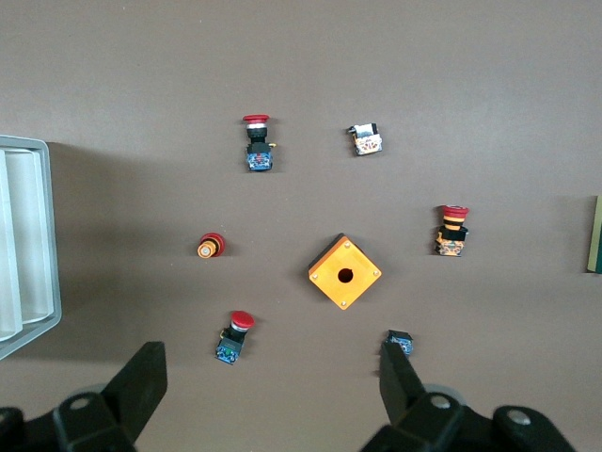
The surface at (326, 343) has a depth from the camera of 0.60m.
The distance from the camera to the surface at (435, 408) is 0.10m.
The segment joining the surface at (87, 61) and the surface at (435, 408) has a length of 0.62m.
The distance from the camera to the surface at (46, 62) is 0.52m.
